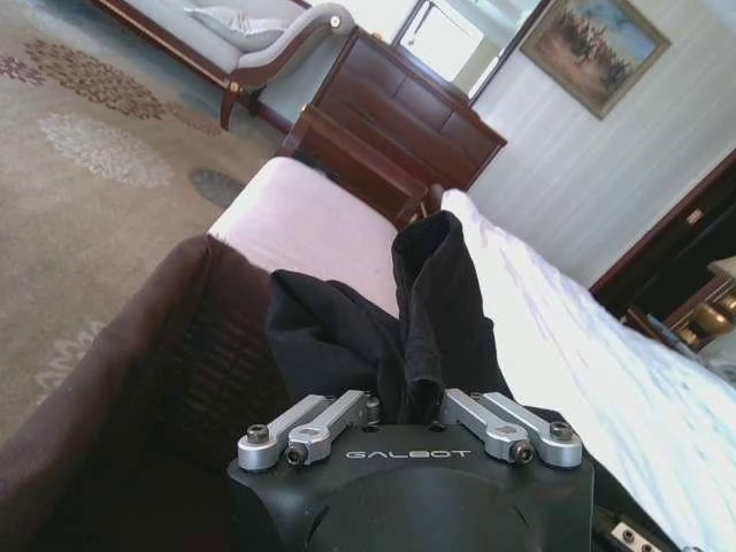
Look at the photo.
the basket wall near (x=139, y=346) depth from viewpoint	22.8cm
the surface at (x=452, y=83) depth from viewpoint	312.6cm
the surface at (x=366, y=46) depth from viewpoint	261.9cm
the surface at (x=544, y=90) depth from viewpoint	317.7cm
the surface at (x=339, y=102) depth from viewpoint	275.6cm
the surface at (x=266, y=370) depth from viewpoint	36.5cm
